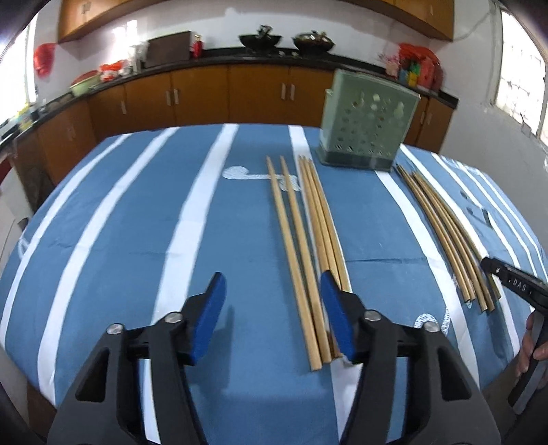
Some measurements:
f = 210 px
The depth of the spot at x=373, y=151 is 11 inches.
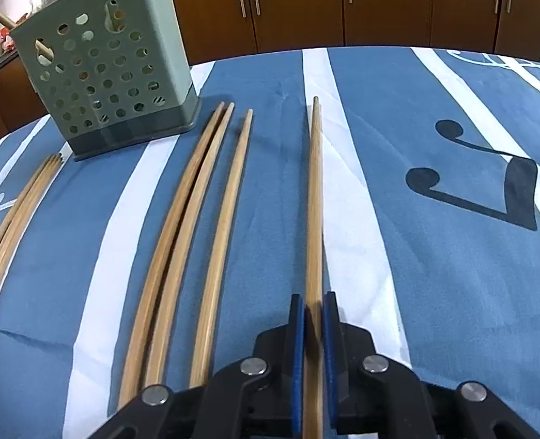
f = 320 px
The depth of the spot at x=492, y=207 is 6 inches.
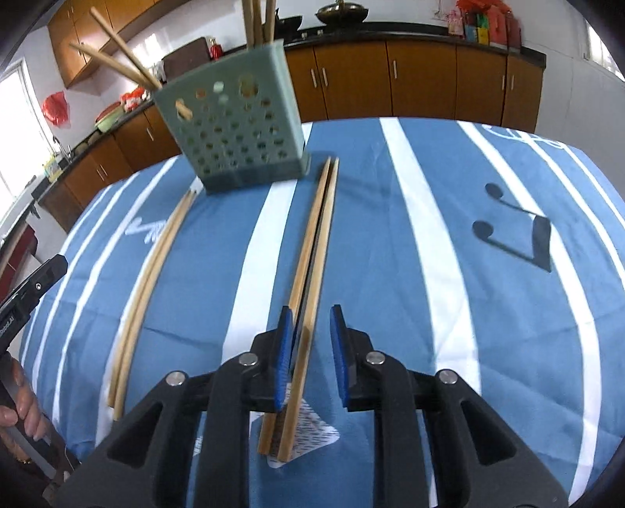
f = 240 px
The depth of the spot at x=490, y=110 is 39 inches.
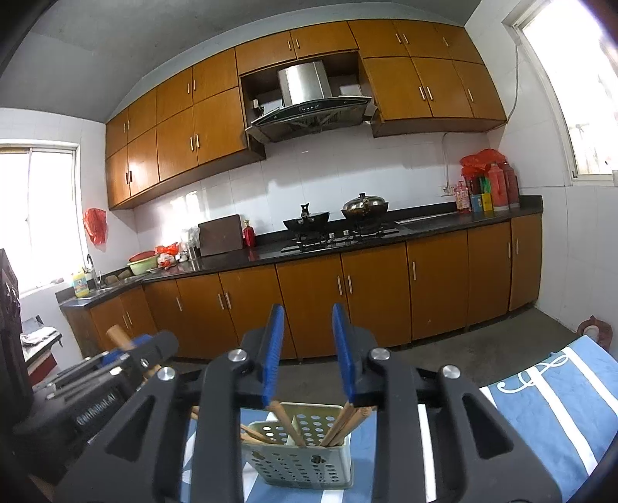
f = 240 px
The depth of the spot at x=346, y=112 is 55 inches.
